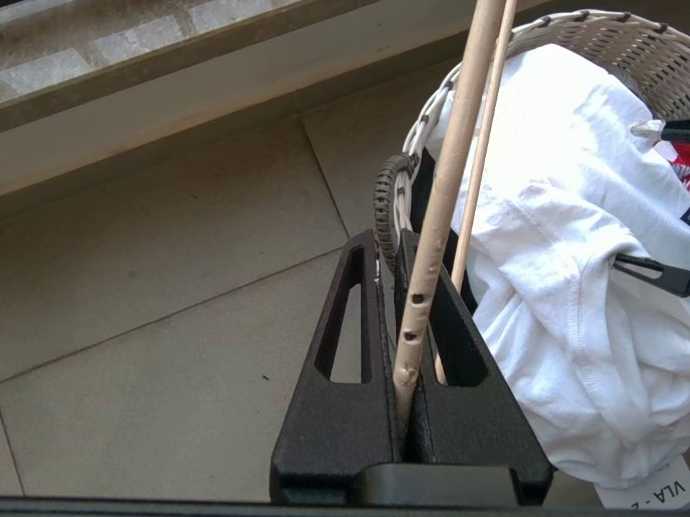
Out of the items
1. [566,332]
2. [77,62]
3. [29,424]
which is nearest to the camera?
[566,332]

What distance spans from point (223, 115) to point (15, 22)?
0.928 ft

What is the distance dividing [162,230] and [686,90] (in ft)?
2.435

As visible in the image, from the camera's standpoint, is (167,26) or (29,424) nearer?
(167,26)

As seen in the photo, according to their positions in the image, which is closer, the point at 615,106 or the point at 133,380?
the point at 615,106

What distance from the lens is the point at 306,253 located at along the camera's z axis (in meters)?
0.793

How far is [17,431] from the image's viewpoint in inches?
29.29

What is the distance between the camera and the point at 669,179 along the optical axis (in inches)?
16.01

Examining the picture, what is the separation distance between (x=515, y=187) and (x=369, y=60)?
45.2 cm

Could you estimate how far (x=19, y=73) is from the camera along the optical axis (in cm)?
52.4

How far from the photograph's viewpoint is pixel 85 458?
746 mm

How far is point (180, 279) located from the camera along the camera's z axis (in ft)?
2.555

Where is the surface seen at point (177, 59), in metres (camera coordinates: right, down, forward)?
(-0.200, -0.237, 0.561)

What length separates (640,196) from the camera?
0.403 metres

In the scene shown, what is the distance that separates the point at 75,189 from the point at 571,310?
2.493 feet

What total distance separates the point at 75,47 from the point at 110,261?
13.94 inches

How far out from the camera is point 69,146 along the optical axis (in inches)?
25.51

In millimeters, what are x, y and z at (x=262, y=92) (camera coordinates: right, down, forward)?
(-127, -256, 728)

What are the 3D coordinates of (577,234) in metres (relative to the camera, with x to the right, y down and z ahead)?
(0.195, -0.020, 0.393)

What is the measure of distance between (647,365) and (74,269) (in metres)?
0.801

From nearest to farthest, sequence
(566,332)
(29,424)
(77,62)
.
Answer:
(566,332) < (77,62) < (29,424)

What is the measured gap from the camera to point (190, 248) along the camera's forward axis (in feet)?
2.571
